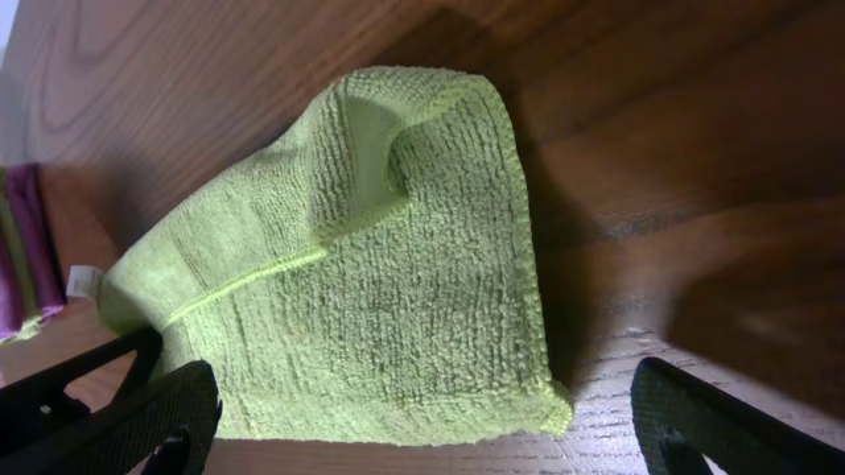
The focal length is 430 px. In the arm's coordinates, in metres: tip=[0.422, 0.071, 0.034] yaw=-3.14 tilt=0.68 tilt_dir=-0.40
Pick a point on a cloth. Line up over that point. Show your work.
Cloth: pixel (333, 276)
Going straight down, the gripper lands at: (470, 355)
Gap right in the image ≈ -0.056 m
Gap up in the image ≈ 0.011 m
Image right, in the arm's axes = (cos(yaw), sin(yaw)) = (cos(-3.14), sin(-3.14)) = (-1.000, -0.002)
Image up, in the arm's axes = (-sin(yaw), cos(yaw)) = (0.002, -1.000)
Move = gap right × image right + gap up × image up = -0.056 × (-1.000, -0.002) + 0.011 × (0.002, -1.000) = (0.056, -0.011) m
Target = tip + move = (0.422, 0.071) + (0.056, -0.011) = (0.478, 0.060) m
Distance to move = √(0.056² + (-0.011)²) = 0.057 m
Lined up before the move (within 0.02 m)? 0.057 ≥ 0.02, so no
